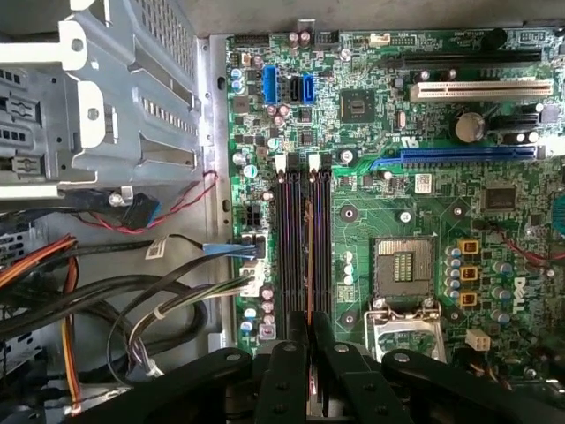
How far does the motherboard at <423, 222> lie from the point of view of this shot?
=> 24.2 cm
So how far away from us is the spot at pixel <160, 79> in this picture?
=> 16.1 cm
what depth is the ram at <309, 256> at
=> 23.5 cm
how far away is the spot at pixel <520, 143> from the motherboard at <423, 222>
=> 8.3 cm
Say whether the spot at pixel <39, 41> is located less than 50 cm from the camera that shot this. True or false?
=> true
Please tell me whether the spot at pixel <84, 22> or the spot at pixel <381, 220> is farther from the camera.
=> the spot at pixel <381, 220>
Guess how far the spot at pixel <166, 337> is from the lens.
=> 26.0 cm
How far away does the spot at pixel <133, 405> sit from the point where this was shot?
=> 8.2 cm
